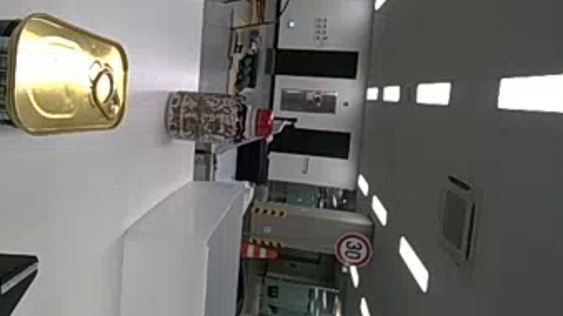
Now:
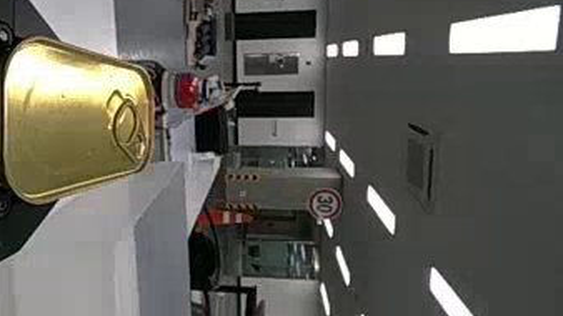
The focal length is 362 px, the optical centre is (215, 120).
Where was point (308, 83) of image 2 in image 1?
[345, 125]
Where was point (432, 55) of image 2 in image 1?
[478, 108]
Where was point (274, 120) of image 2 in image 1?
[305, 158]
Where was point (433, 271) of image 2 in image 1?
out of view
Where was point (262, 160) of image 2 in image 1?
[290, 197]
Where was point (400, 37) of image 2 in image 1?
[445, 87]
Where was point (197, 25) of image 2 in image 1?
[240, 58]
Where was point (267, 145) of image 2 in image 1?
[296, 182]
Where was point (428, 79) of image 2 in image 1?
[473, 132]
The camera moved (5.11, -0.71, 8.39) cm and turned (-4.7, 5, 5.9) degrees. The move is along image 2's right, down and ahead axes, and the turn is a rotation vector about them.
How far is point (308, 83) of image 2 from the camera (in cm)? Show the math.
In image 1: (345, 125)
Lens distortion: small
Without the rotation = (345, 125) rotated by (4.7, -5, -5.9) degrees = (309, 84)
Shift in x = 309 − 308 = 1 px, too small to triangulate
Estimated depth ≈ 937.2 cm
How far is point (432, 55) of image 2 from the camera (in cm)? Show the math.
In image 1: (478, 108)
Lens distortion: small
Without the rotation = (478, 108) rotated by (4.7, -5, -5.9) degrees = (431, 55)
Shift in x = 431 − 432 = -1 px, too small to triangulate
Estimated depth ≈ 381.4 cm
